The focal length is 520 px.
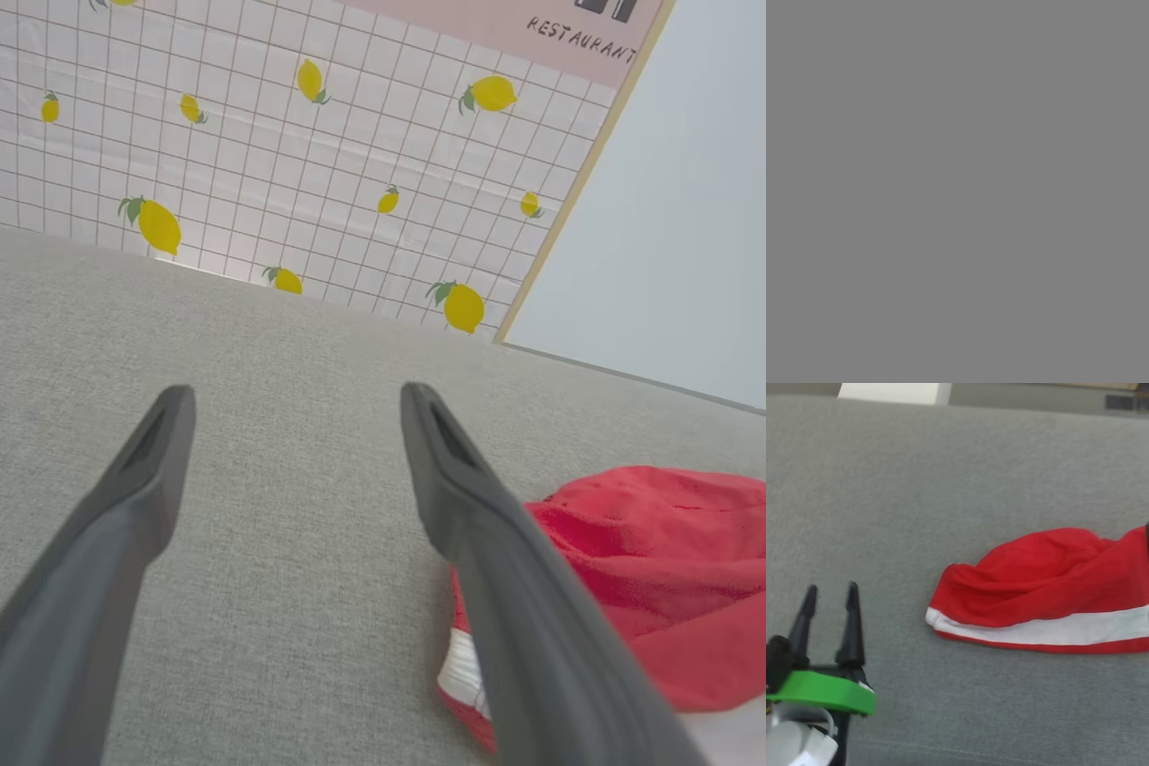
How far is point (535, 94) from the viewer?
82.5 centimetres

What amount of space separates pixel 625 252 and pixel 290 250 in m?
0.70

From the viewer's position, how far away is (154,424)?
0.289 feet

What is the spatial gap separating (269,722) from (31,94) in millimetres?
949

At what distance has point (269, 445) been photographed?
0.27 meters

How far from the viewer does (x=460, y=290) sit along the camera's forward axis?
0.99 meters

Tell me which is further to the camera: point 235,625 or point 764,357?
point 764,357

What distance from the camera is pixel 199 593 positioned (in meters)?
0.19

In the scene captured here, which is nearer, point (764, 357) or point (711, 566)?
point (711, 566)

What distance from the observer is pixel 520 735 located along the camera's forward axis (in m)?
0.06

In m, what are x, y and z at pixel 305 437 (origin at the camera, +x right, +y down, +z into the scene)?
(-0.043, 0.029, 0.282)

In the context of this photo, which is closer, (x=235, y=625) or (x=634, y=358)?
(x=235, y=625)

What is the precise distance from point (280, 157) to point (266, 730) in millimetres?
827

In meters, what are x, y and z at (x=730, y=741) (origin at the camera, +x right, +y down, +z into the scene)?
(0.139, 0.145, 0.236)

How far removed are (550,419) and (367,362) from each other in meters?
0.14

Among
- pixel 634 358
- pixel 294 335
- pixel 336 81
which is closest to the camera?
pixel 294 335

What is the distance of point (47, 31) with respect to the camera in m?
0.67

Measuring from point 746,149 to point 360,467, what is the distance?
3.793 feet

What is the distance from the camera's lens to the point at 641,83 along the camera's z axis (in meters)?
0.98

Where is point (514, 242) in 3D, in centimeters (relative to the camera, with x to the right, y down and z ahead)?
(22.2, -24.7, 95.0)

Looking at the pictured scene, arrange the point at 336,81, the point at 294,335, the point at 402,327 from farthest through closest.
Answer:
the point at 336,81 > the point at 402,327 > the point at 294,335

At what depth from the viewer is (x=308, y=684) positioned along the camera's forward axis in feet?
0.61

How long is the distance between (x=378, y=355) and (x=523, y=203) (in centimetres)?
63.6
